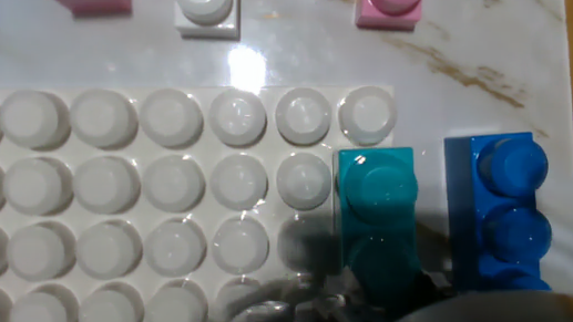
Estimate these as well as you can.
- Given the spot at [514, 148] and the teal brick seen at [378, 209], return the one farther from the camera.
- The spot at [514, 148].
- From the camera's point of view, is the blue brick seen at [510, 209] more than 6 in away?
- Yes.
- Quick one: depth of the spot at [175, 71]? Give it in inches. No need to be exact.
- 11 in.
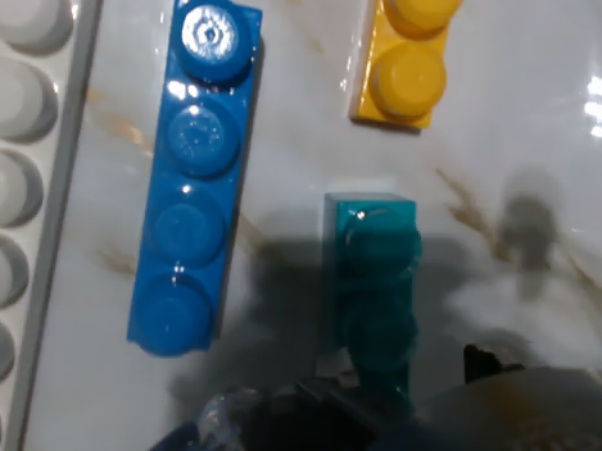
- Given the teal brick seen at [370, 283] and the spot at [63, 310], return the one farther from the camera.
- The spot at [63, 310].
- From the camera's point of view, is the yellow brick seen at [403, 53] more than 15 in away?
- No.
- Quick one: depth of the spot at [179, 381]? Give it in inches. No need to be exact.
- 10 in.
